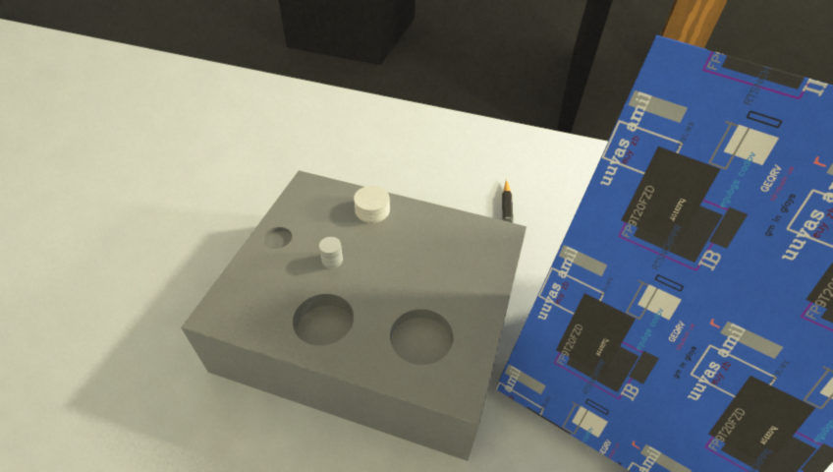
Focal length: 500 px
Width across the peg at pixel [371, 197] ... 2.4 cm
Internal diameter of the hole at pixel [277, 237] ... 1.9 cm
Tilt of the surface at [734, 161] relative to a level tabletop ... 63 degrees
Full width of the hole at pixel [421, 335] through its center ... 3.6 cm
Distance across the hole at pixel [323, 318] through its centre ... 3.6 cm
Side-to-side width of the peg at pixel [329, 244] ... 1.3 cm
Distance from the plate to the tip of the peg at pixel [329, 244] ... 1.5 cm
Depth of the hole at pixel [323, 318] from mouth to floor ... 1.3 cm
